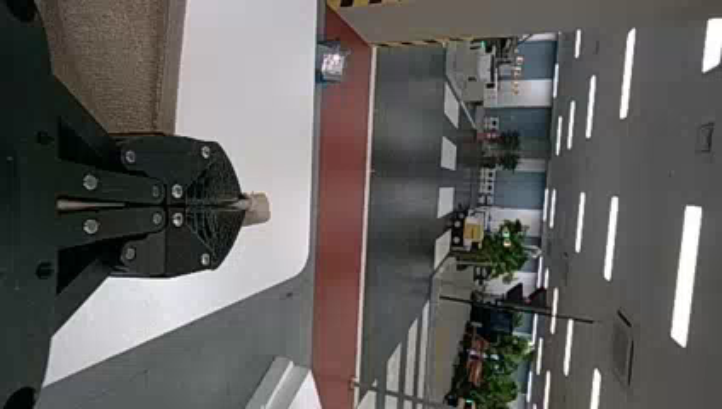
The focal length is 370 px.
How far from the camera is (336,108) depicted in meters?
2.58

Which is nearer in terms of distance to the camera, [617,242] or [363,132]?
[363,132]

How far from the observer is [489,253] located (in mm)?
8730

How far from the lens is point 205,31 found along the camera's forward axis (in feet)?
1.24

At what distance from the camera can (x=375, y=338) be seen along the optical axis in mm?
3785

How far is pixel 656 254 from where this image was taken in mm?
4019

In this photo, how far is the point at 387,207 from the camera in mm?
3860

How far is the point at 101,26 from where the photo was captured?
0.925ft

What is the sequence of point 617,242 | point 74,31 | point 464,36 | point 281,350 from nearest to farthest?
point 74,31
point 281,350
point 464,36
point 617,242

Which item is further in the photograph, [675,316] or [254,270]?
[675,316]

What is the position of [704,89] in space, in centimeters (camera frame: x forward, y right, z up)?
(331.9, 305.1, 102.6)

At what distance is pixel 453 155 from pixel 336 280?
593.5 centimetres

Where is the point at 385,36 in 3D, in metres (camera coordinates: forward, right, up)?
(2.711, 0.140, 1.224)

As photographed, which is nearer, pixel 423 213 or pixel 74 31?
pixel 74 31

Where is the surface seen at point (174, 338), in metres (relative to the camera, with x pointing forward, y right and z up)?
(1.340, -0.701, -0.494)

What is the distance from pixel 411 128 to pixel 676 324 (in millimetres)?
3287

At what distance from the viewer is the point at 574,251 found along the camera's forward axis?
324.01 inches

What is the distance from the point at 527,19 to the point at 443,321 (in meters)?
6.75

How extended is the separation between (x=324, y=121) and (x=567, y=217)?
905.2 cm

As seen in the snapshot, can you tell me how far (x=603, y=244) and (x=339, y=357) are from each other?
519.9 centimetres

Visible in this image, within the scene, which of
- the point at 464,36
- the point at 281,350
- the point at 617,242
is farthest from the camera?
the point at 617,242

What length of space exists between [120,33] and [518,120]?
591.14 inches

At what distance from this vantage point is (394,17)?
2.42 meters
